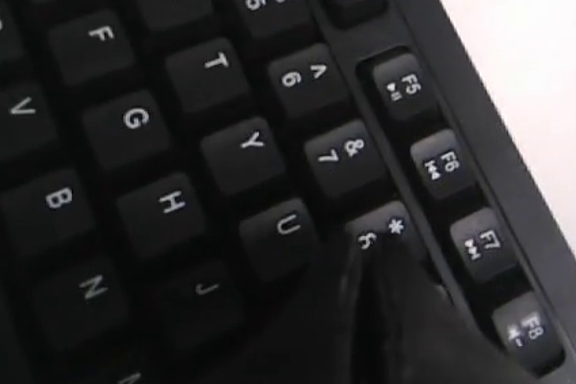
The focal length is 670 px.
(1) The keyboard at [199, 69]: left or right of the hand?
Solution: Left.
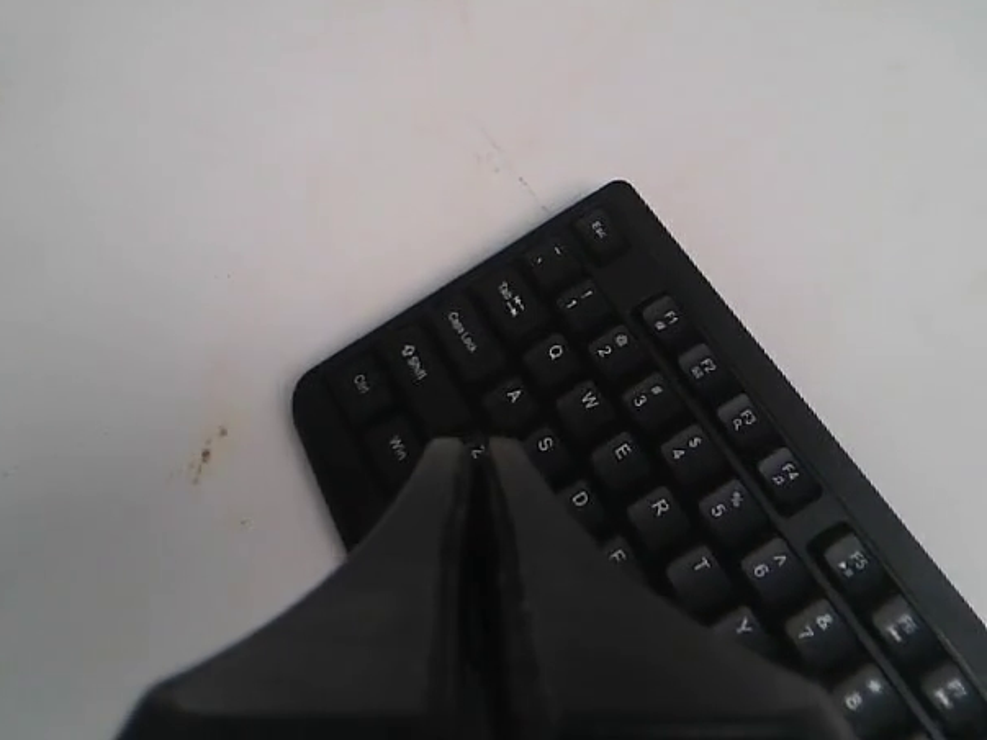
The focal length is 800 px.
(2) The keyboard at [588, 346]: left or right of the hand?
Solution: Right.
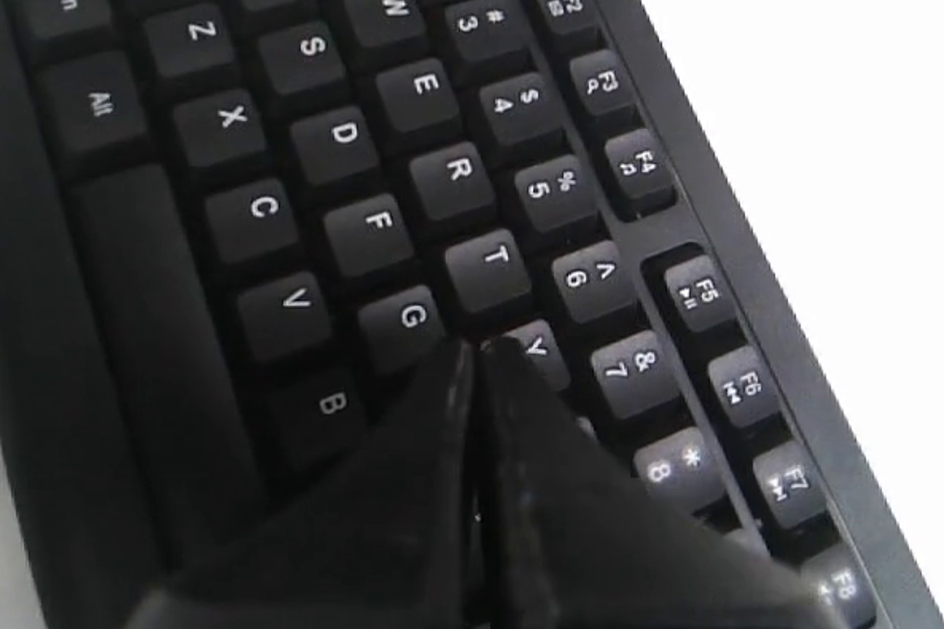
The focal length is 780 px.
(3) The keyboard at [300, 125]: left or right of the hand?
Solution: Left.
